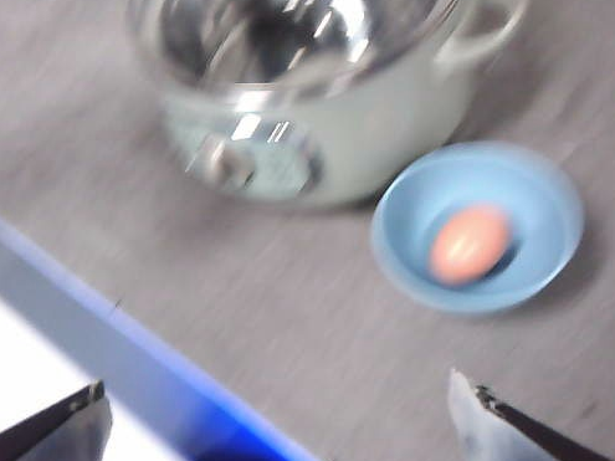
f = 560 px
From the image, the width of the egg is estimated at 4.1 cm.
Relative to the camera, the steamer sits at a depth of 35.0 cm.
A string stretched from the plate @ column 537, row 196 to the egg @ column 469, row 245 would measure 5.6 cm.
